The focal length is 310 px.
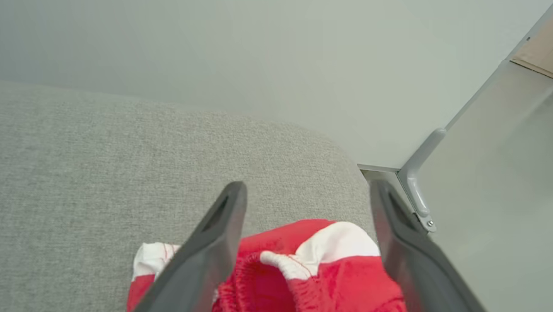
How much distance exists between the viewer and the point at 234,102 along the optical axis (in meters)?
0.634

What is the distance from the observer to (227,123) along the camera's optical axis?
31.0 cm

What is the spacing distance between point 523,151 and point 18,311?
158.8cm

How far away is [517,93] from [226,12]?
190.1cm

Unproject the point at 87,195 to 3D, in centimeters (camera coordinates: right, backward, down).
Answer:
(-12.1, -20.4, 2.5)

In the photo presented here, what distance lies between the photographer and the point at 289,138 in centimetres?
33.3

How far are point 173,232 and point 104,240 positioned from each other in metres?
0.039

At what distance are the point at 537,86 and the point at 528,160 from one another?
1.123 m

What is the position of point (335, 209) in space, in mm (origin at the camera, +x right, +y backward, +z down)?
(52, -275, 48)

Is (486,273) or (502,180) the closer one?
(486,273)

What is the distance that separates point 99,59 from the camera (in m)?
0.521

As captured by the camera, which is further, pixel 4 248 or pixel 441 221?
pixel 441 221

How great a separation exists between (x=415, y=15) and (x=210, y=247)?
628 mm

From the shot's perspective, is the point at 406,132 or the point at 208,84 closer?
the point at 208,84

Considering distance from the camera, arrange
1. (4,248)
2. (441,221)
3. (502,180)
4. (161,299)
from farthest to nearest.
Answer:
(502,180) > (441,221) > (4,248) > (161,299)

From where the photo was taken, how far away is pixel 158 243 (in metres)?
0.183

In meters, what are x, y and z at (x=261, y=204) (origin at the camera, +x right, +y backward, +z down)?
(-0.012, -0.248, 0.038)

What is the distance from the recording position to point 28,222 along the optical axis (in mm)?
180

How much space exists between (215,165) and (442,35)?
576 millimetres

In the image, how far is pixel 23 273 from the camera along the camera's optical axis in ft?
0.528

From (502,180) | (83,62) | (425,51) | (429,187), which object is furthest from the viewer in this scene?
(502,180)

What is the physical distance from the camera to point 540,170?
1.165 metres

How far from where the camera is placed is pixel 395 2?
54.6cm
